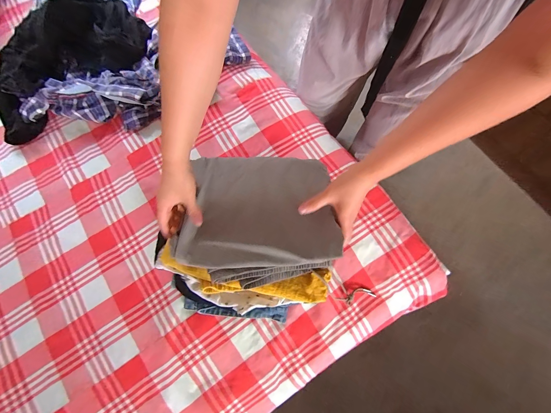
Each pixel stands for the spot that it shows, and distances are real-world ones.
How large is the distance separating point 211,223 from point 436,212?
3.561ft

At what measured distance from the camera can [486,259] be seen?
1.139 m

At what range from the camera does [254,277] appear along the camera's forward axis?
17.46 inches

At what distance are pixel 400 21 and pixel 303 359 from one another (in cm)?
66.1

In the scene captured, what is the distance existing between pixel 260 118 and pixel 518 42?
1.658ft

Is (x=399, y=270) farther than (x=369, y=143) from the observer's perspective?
No

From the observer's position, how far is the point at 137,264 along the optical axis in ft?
1.848

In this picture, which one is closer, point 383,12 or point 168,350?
point 383,12

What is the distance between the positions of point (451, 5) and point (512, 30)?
0.440ft

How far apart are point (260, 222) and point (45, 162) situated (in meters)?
0.615

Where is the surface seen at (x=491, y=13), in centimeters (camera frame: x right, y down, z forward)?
(30.3, -27.2, 35.5)

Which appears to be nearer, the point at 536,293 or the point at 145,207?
the point at 145,207

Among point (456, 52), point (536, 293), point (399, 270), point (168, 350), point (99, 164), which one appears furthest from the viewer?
point (536, 293)

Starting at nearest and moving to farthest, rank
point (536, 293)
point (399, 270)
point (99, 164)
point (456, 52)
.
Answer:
point (456, 52) → point (399, 270) → point (99, 164) → point (536, 293)

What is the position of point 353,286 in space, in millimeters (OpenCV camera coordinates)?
(173, 178, 565)

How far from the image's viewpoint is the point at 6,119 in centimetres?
65.9

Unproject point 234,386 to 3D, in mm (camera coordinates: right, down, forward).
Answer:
(-85, 373, 524)

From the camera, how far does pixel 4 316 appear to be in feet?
1.763

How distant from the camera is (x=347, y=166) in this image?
2.083ft

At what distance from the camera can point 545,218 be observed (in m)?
1.186

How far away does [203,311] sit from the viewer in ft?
1.702

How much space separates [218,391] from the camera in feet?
1.696

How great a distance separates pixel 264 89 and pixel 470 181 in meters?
1.099
